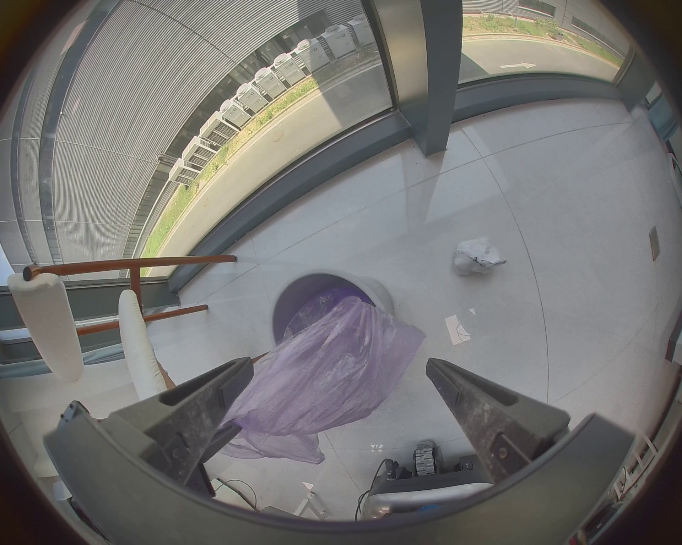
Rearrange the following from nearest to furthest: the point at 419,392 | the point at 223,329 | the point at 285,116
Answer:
the point at 285,116 → the point at 419,392 → the point at 223,329

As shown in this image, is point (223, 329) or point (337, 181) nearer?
point (337, 181)

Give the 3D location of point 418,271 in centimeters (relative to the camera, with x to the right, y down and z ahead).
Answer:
(20.1, -0.3, 44.4)

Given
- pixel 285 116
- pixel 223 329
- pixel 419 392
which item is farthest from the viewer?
pixel 223 329

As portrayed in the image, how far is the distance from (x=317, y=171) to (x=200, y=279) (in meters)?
0.79

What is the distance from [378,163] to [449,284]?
37.4 centimetres

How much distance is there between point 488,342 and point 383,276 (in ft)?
1.11

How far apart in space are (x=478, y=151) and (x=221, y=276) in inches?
40.21

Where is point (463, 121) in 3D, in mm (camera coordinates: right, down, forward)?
(352, -432, 367)

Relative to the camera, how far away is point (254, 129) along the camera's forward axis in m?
0.38

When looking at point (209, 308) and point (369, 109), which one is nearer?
point (369, 109)

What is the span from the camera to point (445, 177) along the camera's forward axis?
405mm

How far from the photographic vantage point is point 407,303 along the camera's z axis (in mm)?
459

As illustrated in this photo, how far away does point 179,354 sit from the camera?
3.249 ft

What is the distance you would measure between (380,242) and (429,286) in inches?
6.75

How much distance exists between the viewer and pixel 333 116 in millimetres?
384

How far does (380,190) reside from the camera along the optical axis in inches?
18.47

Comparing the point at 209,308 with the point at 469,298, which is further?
the point at 209,308

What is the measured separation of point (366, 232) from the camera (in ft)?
1.61

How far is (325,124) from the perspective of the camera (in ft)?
1.32

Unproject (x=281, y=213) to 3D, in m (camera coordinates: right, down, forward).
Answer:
(-0.196, -0.199, 0.588)

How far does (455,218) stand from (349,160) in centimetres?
32.2

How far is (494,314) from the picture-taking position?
0.37m
